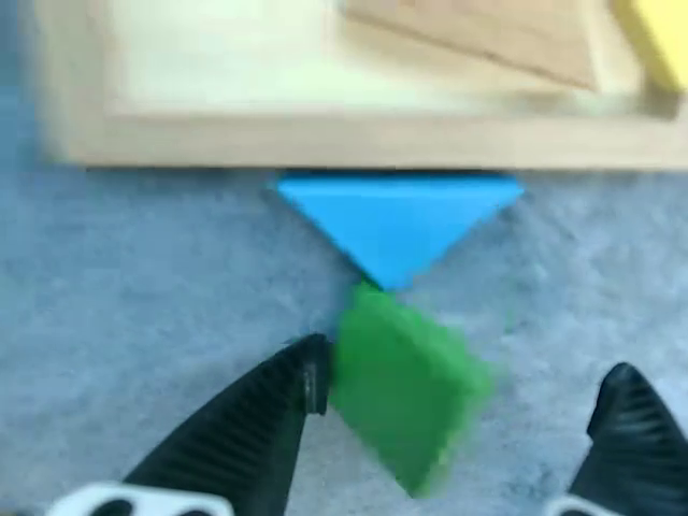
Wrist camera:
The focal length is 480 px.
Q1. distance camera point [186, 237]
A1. 9.8 centimetres

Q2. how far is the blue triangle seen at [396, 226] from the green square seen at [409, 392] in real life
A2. 3.4 centimetres

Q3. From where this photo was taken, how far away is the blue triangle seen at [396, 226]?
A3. 9.7 centimetres

